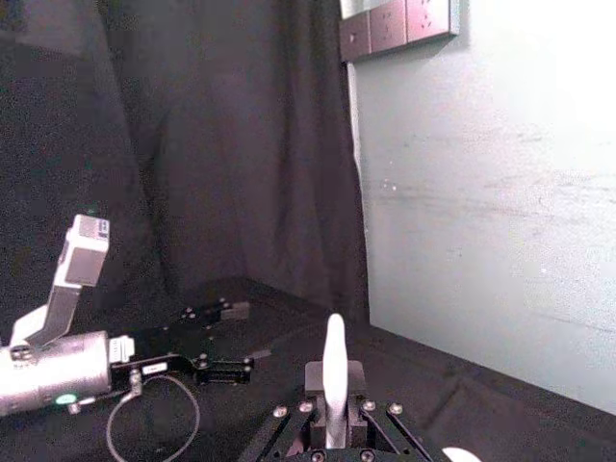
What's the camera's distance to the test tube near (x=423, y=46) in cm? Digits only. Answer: Not found.
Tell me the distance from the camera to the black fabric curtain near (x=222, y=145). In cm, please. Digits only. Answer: 83.1
